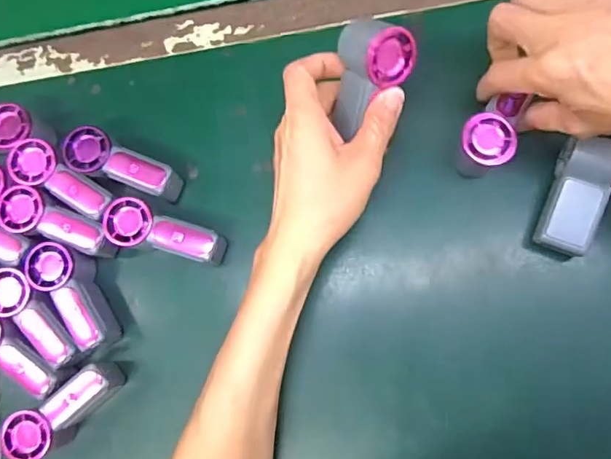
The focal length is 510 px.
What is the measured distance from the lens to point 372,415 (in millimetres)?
416

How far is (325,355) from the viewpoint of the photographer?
0.424m

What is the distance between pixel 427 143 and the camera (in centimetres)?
45.1

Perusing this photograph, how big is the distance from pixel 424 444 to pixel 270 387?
140 mm

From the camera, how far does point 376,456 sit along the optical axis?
41.0cm

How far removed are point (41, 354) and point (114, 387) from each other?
0.209 ft

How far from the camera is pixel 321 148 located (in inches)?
14.01

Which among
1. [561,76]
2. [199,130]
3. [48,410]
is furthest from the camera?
[199,130]

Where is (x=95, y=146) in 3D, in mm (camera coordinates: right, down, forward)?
(-175, -68, 431)

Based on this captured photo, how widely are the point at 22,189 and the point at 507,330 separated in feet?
1.347

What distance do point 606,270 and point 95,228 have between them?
418 mm

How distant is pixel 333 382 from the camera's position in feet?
1.385

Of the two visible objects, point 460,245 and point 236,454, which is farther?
point 460,245

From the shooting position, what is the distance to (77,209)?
0.421 metres

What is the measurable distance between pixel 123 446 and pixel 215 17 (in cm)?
39.1

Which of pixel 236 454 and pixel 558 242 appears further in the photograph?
pixel 558 242

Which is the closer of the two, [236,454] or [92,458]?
[236,454]

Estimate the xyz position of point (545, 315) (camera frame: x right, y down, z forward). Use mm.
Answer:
(194, 70, 413)

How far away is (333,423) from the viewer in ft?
1.371

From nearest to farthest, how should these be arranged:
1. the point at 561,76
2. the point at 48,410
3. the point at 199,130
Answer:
the point at 561,76, the point at 48,410, the point at 199,130

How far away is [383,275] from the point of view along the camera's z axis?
16.82 inches

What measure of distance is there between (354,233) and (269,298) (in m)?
0.117

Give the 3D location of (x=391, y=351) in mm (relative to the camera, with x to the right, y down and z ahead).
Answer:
(71, 101, 420)
